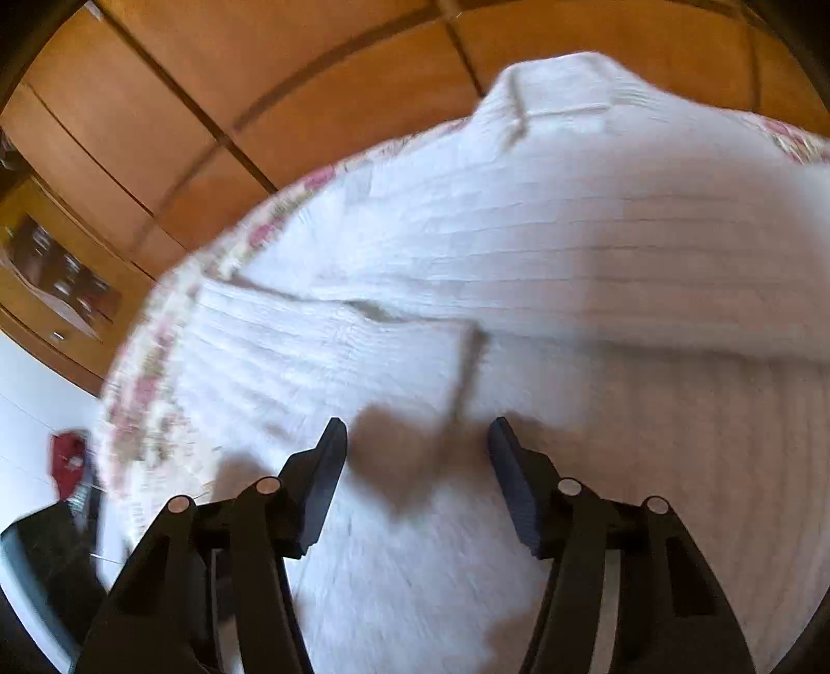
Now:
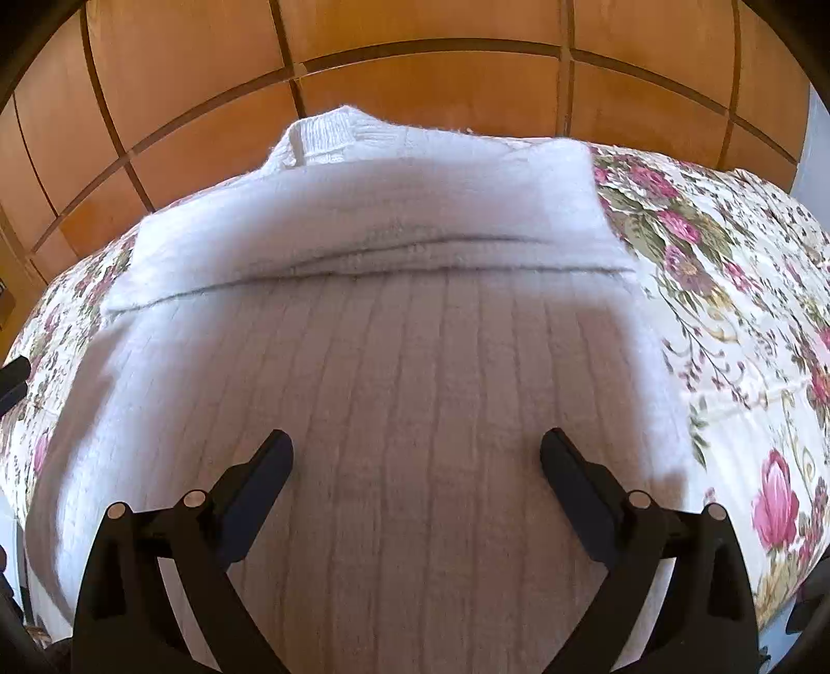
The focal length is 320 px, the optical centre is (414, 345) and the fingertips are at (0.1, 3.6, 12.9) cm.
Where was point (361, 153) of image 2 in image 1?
[637, 125]
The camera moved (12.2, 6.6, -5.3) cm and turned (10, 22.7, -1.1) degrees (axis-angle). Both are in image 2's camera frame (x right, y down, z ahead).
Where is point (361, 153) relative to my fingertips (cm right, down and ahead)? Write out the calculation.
In image 1: (637, 125)
Lens distortion: too large to triangulate
Estimated depth ≈ 25.8 cm
Right of the camera ≈ -5.0 cm
Down from the camera ≈ -18.1 cm
Offset = (right, down, depth) - fingertips = (-5.0, -18.1, 25.8) - (0.1, 3.6, 12.9) = (-5.1, -21.7, 12.9) cm
Between the fingers? no
